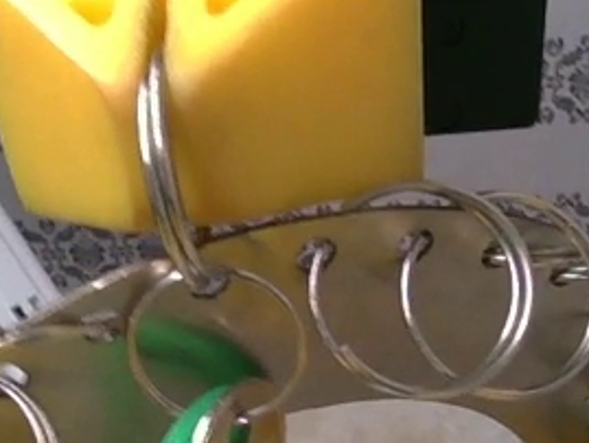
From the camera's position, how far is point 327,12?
0.084 meters

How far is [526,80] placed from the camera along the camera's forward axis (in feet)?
0.505

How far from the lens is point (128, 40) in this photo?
80 mm

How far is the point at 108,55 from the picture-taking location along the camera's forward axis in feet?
0.258

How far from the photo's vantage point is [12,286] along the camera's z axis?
43.4 centimetres

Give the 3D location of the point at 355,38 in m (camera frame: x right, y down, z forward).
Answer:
(0.006, -0.018, 0.088)

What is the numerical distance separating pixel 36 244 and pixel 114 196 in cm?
69.2

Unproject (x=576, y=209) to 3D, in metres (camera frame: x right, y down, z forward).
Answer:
(0.243, -0.009, 0.757)

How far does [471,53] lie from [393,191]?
6.0 centimetres

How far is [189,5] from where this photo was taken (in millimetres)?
82

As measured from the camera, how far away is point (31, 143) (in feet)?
0.312

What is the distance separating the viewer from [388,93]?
94mm

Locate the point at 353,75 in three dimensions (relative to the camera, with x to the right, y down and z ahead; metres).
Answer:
(0.006, -0.014, 0.089)

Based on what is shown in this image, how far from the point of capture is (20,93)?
92 mm
